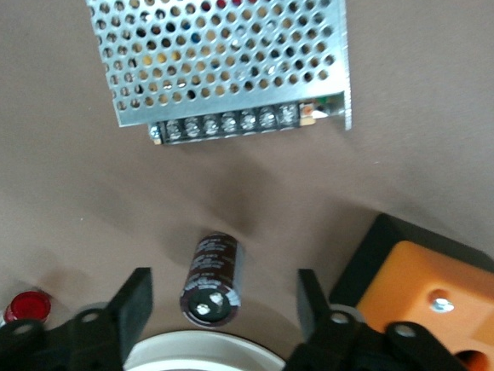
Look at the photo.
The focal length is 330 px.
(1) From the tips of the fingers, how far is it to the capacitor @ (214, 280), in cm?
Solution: Distance is 1.5 cm.
